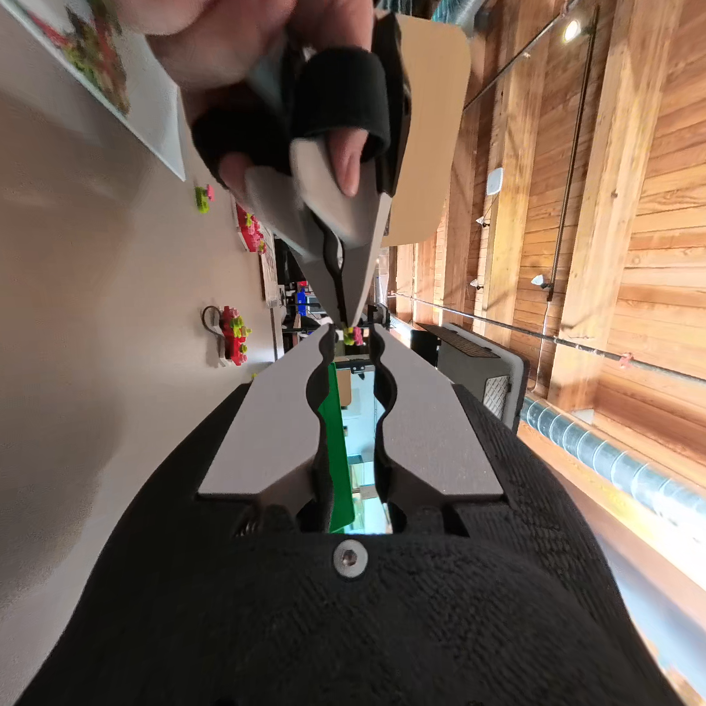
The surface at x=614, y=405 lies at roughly 2.59 m from the camera.
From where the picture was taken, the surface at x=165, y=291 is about 0.13 m away.
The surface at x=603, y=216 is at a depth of 2.28 m.
